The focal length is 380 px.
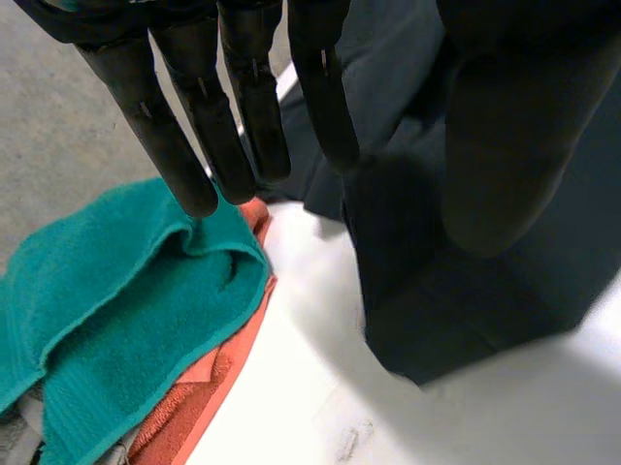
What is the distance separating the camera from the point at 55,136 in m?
0.57

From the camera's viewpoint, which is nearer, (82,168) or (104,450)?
(104,450)

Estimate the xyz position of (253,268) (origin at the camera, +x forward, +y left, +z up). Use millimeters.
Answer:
(299, 45, -26)

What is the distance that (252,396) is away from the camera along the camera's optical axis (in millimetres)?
244

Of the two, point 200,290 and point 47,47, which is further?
point 47,47

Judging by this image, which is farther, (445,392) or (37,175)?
(37,175)

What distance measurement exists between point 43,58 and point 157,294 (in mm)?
463

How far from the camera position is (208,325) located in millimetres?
277

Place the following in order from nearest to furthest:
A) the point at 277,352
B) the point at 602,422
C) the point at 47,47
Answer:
the point at 602,422 < the point at 277,352 < the point at 47,47

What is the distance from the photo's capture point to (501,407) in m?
0.16

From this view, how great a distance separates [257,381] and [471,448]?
136 mm

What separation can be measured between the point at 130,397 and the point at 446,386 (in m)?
0.22

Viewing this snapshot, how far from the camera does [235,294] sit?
0.29 meters

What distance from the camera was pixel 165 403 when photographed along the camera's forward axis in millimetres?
270

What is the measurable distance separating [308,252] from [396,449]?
149mm

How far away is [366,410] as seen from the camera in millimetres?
196

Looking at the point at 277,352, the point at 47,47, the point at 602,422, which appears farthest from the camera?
the point at 47,47

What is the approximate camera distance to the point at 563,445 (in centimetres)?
14.2

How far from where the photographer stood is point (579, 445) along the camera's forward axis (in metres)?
0.14

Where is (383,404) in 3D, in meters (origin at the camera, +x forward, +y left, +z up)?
(0.193, -0.037, -0.086)

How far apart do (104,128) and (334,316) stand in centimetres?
53.7

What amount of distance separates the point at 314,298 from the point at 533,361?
0.14 m

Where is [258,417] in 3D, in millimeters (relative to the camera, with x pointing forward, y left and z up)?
(233, 33, -112)
